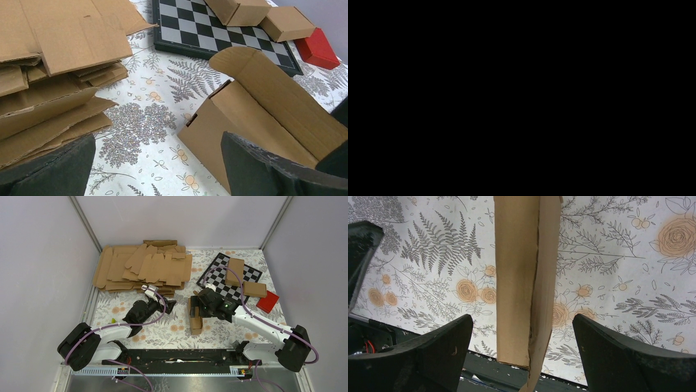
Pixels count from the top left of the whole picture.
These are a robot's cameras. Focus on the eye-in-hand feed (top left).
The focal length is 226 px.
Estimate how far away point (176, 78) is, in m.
0.37
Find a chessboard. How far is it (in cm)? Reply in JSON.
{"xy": [199, 23], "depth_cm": 44.3}
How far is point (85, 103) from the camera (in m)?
0.26
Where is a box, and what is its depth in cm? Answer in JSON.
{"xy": [257, 112], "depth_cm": 24.7}
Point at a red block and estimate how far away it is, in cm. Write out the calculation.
Position in the image: (317, 49)
Opposite edges: (308, 37), (325, 68)
Size in pixels = sqrt((325 - 308)**2 + (68 - 37)**2) = 35 px
True size ~ 8.4 cm
Depth = focal length * true size / size in pixels = 226 * 8.4 / 35 = 54.2 cm
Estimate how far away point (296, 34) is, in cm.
50.5
